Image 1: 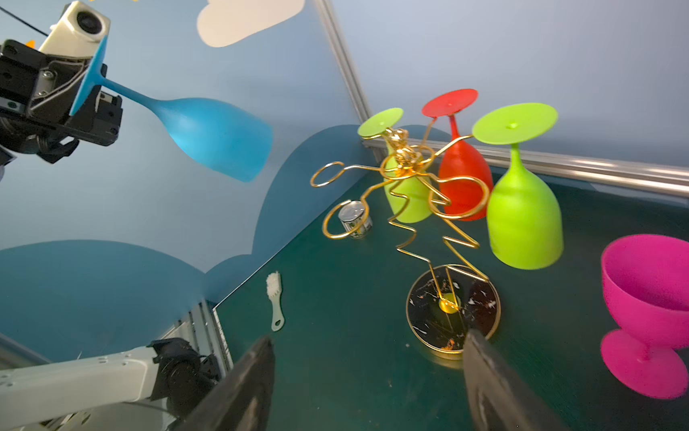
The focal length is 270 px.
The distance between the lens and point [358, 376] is 0.477 metres.
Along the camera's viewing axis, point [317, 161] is 0.910 metres out.
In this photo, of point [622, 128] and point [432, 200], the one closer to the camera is point [432, 200].
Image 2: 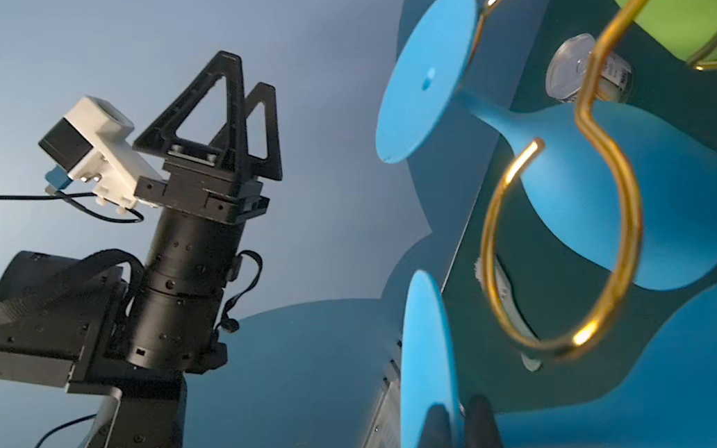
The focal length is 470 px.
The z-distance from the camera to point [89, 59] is 0.605 metres.
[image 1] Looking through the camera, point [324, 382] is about 0.498 metres away.
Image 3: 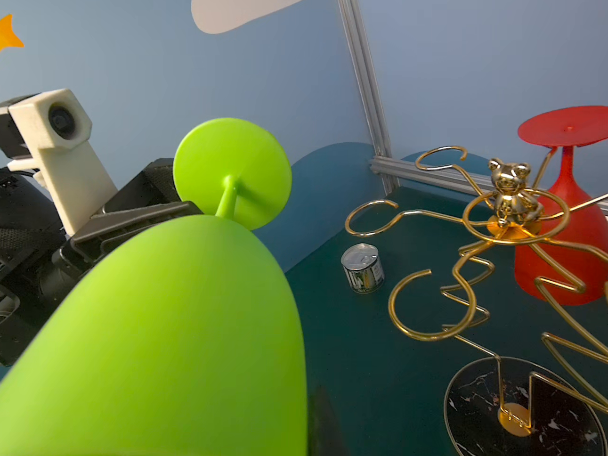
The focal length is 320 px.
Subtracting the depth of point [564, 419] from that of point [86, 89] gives 0.195 metres.
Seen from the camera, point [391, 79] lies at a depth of 0.768 metres.
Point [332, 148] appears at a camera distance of 0.838 metres.
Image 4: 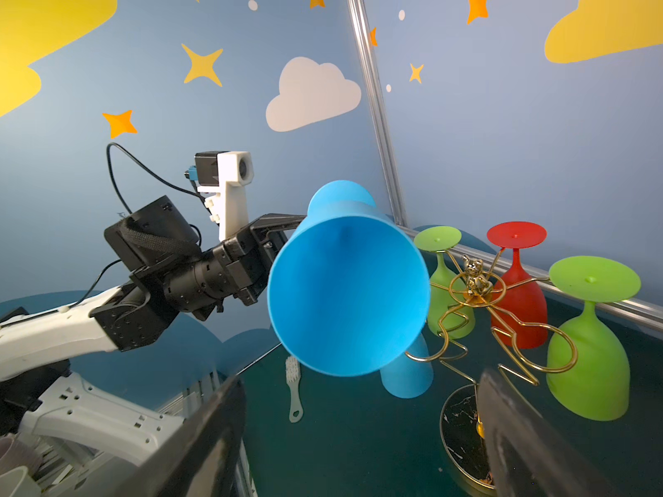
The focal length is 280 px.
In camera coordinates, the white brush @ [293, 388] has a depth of 0.691 metres.
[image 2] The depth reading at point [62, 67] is 0.603 metres.
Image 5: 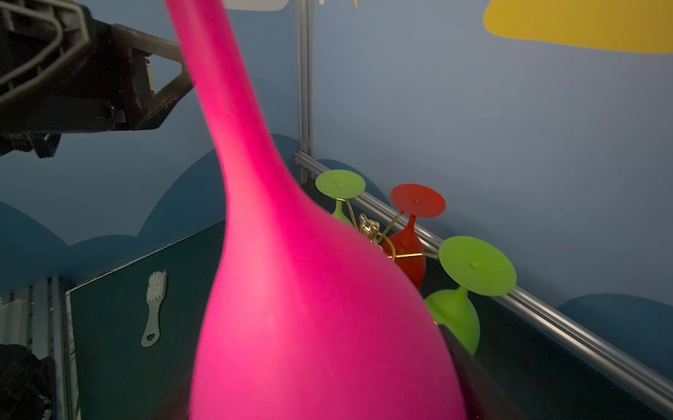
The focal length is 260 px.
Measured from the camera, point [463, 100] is 0.510 metres away.
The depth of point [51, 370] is 0.464 metres.
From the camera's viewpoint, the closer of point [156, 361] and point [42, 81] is point [42, 81].
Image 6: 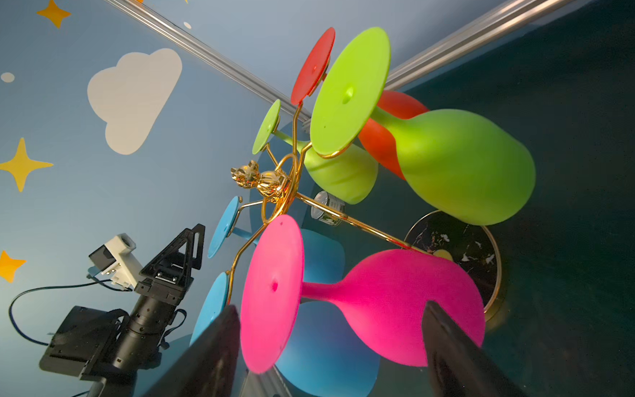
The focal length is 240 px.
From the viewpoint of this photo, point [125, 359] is 0.387 metres away.
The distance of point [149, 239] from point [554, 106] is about 0.893 metres.
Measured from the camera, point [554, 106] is 0.311 metres away.
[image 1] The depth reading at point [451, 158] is 0.385 metres.
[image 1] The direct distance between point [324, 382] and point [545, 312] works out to 0.375 metres.
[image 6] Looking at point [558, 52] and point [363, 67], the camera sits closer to point [363, 67].
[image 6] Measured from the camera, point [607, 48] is 0.278 metres away.
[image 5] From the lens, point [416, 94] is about 0.574 metres away.
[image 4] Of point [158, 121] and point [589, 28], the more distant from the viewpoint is point [158, 121].
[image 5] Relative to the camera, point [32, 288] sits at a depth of 0.583 metres.
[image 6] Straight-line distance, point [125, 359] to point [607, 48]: 0.761 metres.
